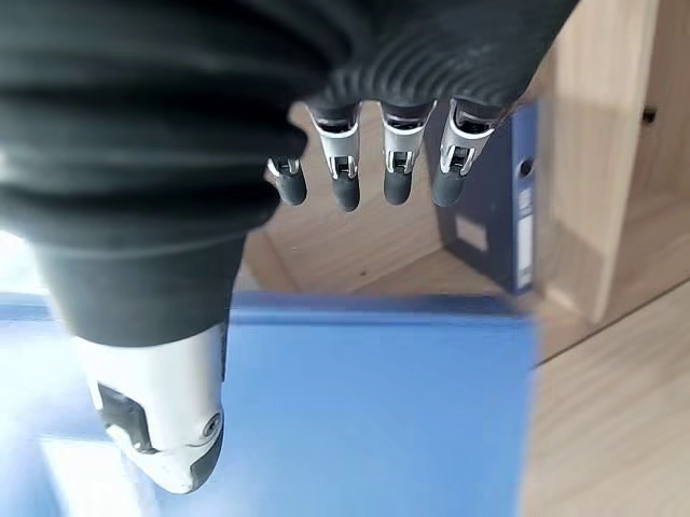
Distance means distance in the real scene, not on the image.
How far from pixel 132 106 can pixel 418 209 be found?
0.67 metres

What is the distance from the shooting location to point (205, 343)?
73mm

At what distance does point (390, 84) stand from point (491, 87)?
2.6 cm

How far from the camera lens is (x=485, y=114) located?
0.12m

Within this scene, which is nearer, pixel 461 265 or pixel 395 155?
pixel 395 155

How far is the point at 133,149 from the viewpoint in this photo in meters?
0.04

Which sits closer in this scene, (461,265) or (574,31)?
(574,31)

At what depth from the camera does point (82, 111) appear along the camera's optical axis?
0.04m

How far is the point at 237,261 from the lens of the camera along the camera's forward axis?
0.07 metres

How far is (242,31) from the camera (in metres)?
0.04

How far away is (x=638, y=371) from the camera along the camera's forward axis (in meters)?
0.44

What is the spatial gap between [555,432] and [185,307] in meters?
0.51

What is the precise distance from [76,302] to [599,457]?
1.784ft

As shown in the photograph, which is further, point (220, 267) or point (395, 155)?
point (395, 155)

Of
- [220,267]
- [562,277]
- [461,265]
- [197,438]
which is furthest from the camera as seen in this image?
[461,265]

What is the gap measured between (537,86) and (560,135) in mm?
67

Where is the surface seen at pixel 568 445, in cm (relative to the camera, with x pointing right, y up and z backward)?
(29.1, -20.6, -41.4)

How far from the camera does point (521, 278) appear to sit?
579 millimetres

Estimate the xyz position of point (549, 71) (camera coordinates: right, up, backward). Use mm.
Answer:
(259, 242, -401)

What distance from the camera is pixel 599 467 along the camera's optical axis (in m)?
0.40

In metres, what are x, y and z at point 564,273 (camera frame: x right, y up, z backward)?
(0.357, 0.005, -0.519)

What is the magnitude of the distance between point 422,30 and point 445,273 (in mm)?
640

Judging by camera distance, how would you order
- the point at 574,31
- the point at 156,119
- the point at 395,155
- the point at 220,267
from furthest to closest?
the point at 574,31 > the point at 395,155 > the point at 220,267 > the point at 156,119
